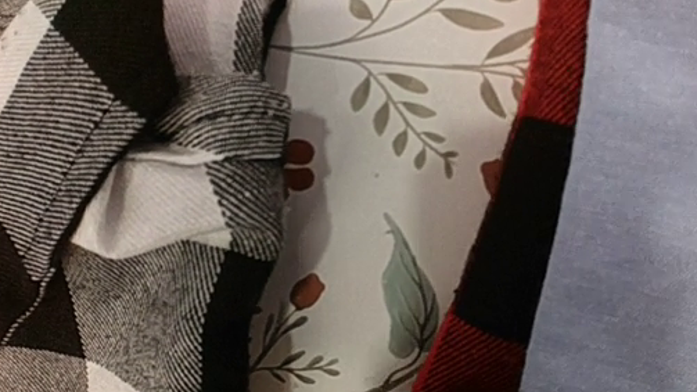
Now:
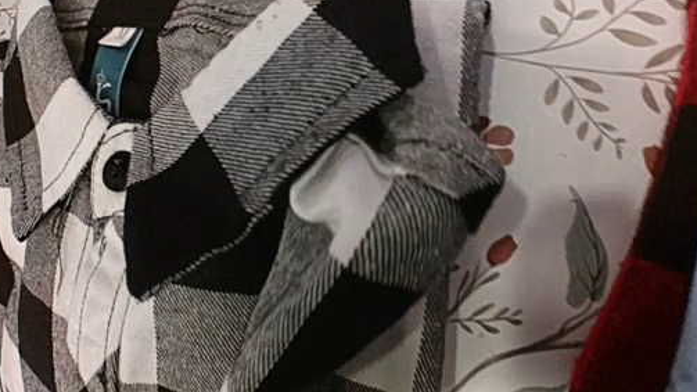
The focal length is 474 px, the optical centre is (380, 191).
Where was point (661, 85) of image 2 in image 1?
[508, 79]
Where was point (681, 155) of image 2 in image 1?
[516, 189]
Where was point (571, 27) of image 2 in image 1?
[389, 8]
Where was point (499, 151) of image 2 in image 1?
[296, 173]
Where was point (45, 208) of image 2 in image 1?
out of view
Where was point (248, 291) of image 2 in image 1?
[31, 349]
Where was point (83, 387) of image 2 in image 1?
out of view
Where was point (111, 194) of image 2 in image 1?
out of view
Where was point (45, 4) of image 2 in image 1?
out of view
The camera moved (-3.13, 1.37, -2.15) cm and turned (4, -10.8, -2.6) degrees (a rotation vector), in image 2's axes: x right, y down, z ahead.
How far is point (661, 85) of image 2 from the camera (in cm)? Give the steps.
Match in image 1: (508, 79)
Lens distortion: too large to triangulate
Depth ≈ 11.1 cm
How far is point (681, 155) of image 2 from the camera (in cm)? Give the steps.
Match in image 1: (516, 189)
Lens distortion: too large to triangulate
Depth ≈ 9.2 cm
